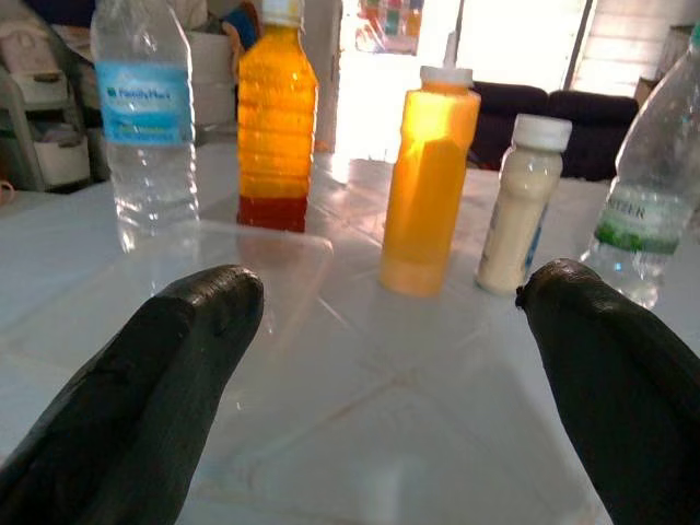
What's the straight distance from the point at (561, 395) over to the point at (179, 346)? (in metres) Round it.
Straight line: 0.07 metres.

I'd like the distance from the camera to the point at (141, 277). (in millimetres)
I'd estimate 307 millimetres.

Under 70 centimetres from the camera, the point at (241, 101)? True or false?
true

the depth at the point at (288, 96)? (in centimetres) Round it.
I'd say 33 centimetres.

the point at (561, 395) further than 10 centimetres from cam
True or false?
false

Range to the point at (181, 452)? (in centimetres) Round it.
Around 7 centimetres.

